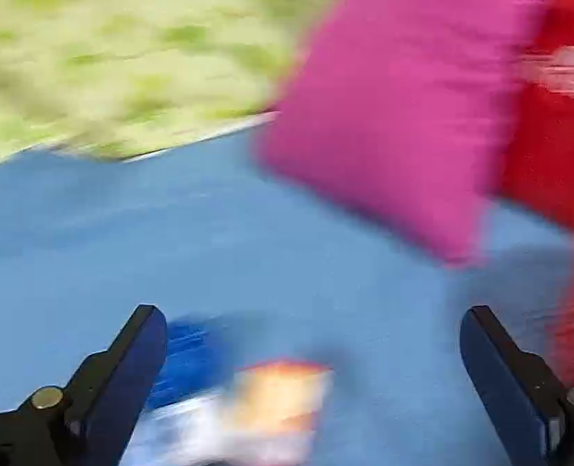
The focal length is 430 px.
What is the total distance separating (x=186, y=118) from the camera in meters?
0.825

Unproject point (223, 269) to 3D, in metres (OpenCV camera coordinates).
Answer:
(-0.071, 0.041, 0.475)

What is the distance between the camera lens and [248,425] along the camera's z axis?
0.925 ft

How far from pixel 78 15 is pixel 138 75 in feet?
0.700

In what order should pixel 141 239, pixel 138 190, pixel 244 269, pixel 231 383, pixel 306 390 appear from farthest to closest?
pixel 138 190 > pixel 141 239 > pixel 244 269 > pixel 231 383 > pixel 306 390

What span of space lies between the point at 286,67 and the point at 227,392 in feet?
2.408

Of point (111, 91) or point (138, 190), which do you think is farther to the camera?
point (111, 91)

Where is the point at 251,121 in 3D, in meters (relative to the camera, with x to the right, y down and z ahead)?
(-0.071, -0.216, 0.807)

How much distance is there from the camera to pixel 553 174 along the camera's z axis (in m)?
0.434

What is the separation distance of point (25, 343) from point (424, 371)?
424 mm

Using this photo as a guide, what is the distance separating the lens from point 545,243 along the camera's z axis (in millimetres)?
447

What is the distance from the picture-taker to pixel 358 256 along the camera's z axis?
463 mm

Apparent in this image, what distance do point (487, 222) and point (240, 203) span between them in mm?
322

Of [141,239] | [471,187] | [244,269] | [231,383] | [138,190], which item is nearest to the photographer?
[231,383]

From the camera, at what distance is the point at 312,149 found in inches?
20.44

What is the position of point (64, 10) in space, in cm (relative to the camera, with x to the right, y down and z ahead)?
(-49.6, -47.1, 74.7)

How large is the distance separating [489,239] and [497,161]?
0.353ft

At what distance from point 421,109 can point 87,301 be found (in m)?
0.429

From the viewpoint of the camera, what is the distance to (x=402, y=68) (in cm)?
42.1

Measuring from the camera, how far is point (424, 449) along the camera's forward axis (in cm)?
29.2

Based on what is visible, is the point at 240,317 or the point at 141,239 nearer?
the point at 240,317

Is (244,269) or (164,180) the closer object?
(244,269)

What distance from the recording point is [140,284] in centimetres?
47.0
